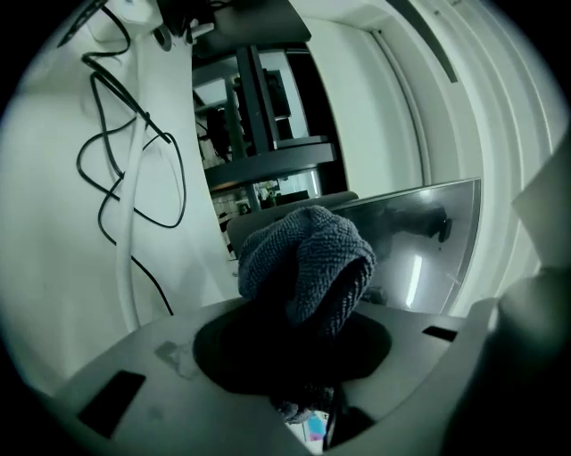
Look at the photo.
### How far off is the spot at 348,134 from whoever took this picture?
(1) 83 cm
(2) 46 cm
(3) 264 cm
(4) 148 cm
2

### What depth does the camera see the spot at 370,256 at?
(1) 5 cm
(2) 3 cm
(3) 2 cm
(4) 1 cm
1

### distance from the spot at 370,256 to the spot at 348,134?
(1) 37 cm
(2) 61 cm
2

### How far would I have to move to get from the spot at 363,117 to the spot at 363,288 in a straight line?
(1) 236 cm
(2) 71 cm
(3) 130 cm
2

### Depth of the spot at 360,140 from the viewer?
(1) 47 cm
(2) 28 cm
1

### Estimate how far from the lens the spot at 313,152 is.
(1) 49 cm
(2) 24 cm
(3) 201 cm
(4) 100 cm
1

